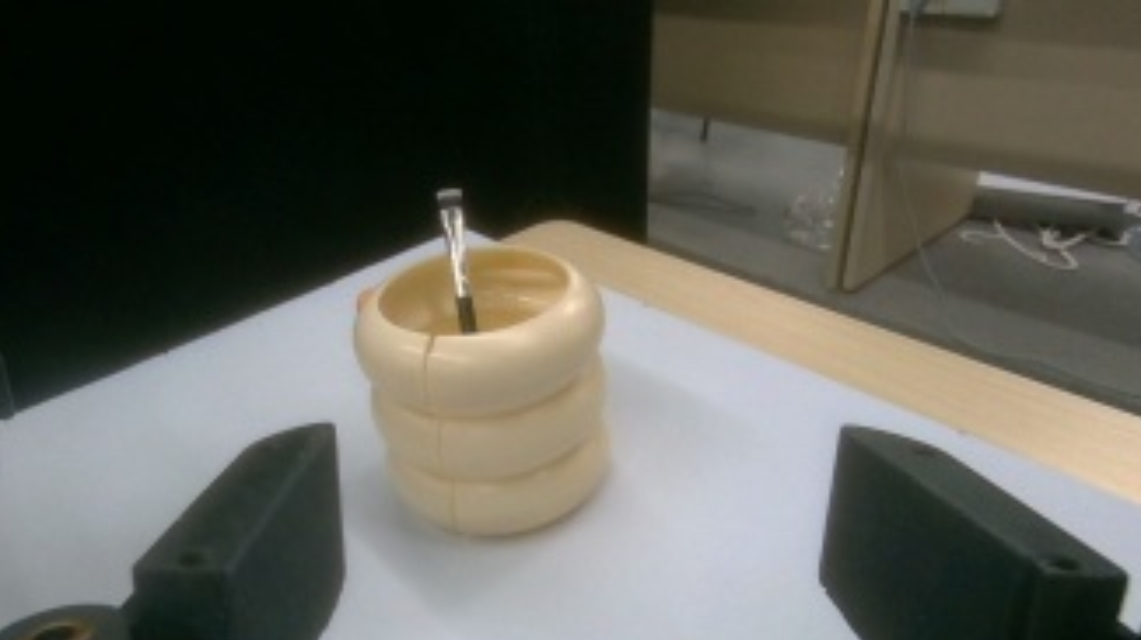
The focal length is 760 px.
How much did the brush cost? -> I can't tell its price from the photo.
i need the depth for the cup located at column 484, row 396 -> 0.286m
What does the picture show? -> A ringed, cream-coloured holder with a brush in it stands on a pale tabletop, with two dark gripper fingers in the foreground.
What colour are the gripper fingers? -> They are dark grey or black.
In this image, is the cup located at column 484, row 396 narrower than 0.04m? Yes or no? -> no
